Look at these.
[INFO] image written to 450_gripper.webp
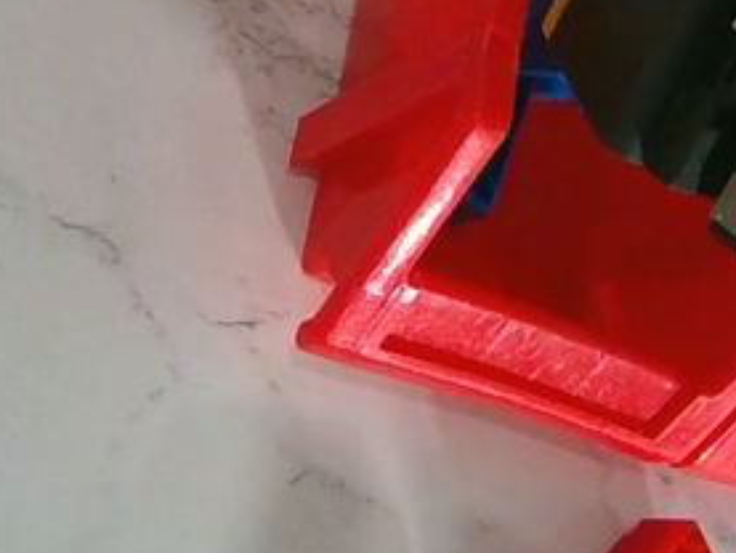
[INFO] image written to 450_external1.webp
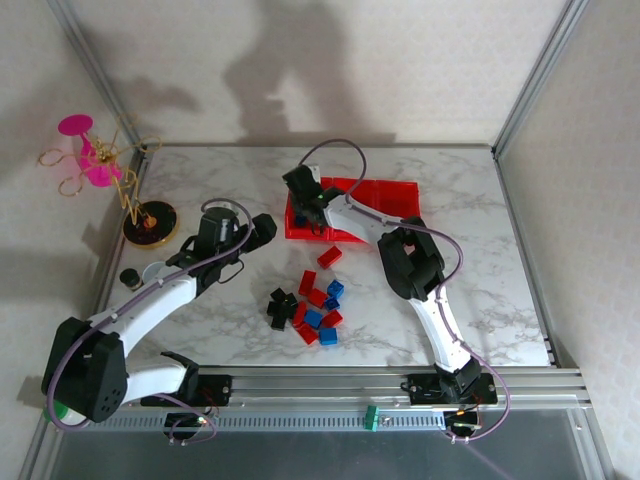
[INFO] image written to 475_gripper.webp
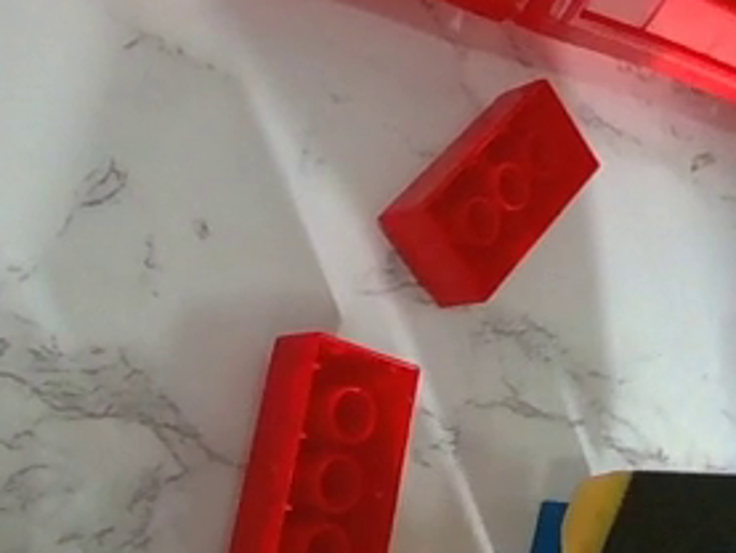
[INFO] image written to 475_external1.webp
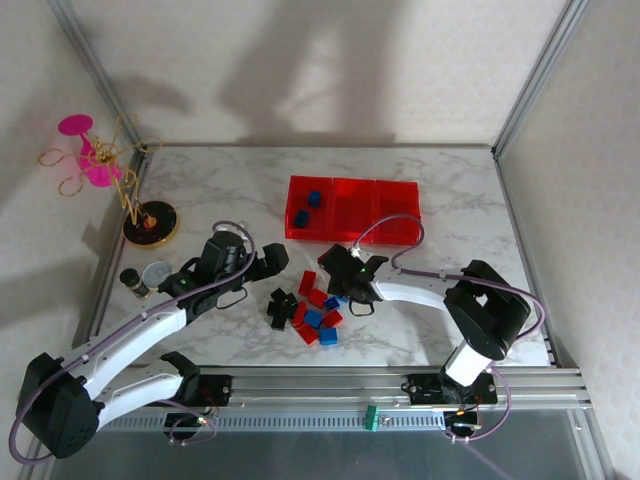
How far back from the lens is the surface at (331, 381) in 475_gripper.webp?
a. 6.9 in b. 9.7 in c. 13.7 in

b

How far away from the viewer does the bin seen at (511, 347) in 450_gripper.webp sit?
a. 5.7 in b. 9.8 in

b

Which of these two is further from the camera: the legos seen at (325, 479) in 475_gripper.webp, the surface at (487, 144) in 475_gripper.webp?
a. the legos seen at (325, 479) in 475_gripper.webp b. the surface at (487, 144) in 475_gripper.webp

b

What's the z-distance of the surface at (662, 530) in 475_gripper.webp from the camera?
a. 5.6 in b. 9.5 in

b

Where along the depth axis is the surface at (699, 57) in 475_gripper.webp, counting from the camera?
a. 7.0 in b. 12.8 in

b

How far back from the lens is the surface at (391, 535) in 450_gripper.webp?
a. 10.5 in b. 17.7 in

a

